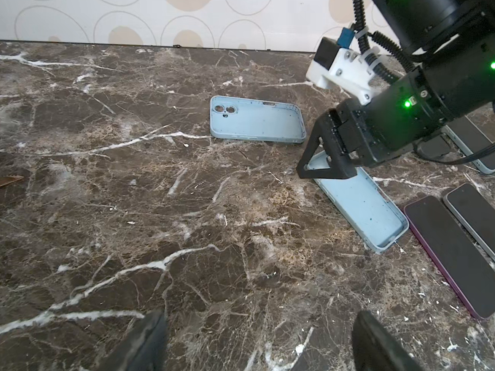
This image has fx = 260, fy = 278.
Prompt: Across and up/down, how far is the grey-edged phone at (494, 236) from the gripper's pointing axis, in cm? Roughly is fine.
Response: 34 centimeters to the right and 14 centimeters down.

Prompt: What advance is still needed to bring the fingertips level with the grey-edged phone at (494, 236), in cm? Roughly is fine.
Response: 23 centimeters.

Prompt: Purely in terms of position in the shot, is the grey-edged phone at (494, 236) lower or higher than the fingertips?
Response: Higher.

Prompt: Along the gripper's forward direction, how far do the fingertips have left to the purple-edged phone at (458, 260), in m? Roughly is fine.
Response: 0.19 meters.

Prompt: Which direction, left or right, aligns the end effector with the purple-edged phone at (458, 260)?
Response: Right.

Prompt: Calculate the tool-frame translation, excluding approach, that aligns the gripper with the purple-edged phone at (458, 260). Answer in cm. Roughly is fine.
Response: 26 centimeters to the right and 15 centimeters down.

